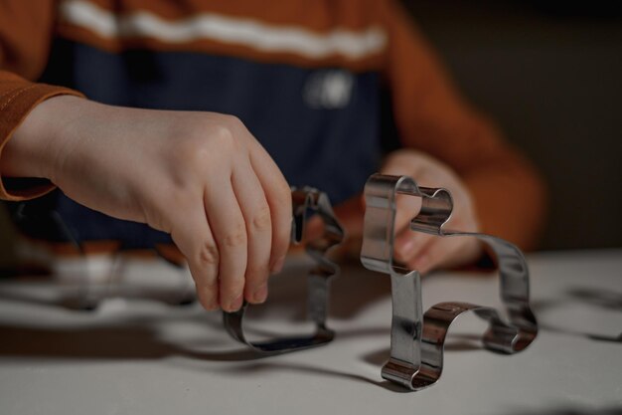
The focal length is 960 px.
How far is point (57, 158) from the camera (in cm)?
33.5
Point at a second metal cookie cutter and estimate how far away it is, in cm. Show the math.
Position in the image: (406, 286)
Edge pixels: (375, 174), (492, 349)
Apparent size = sqrt((492 - 375)**2 + (349 - 174)**2) = 211 px
Real size ~ 7.2 cm
Depth = focal length * real size / apparent size = 960 * 7.2 / 211 = 32.8 cm
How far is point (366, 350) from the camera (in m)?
0.362
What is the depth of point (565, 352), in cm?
36.0
